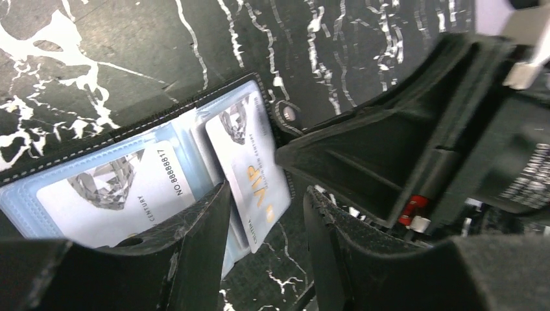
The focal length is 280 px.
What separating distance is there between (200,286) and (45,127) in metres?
0.098

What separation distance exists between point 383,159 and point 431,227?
4.2 cm

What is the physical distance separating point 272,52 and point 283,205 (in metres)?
0.108

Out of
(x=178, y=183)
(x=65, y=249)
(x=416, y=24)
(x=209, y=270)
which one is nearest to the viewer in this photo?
(x=65, y=249)

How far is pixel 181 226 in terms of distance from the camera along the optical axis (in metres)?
0.091

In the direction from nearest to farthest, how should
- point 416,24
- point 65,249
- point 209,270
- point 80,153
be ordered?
point 65,249 < point 209,270 < point 80,153 < point 416,24

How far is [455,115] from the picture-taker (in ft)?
0.399

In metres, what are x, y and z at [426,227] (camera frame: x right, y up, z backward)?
(0.082, -0.036, -0.145)

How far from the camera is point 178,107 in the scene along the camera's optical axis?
0.155m

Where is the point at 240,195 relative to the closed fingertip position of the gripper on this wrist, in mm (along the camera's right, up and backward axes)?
(-16, -5, -23)

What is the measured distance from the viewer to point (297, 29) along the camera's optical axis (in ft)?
0.655

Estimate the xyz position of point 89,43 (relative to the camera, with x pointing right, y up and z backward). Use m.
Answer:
(-0.082, 0.052, -0.125)

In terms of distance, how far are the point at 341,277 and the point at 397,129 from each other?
0.324 ft

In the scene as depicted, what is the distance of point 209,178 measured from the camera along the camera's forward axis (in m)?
0.160

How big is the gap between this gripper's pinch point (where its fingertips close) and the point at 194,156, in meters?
0.043

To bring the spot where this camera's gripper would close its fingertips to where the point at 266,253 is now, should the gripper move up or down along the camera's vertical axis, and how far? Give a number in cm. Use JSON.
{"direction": "down", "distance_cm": 5.5}

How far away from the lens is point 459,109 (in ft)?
0.394

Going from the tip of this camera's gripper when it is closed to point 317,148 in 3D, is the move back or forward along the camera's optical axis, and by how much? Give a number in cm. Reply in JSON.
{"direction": "forward", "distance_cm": 1.9}

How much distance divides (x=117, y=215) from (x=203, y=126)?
2.42 inches

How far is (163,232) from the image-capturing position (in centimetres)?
8.6

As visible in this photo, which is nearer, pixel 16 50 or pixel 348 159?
pixel 16 50

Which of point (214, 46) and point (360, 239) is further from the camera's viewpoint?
point (214, 46)

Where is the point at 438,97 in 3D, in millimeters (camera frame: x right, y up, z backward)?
(77, 28, -127)

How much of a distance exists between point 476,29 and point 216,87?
441 millimetres

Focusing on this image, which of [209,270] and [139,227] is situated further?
[139,227]

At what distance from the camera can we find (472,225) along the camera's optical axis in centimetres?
30.1

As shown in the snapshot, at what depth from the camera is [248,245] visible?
18.8cm
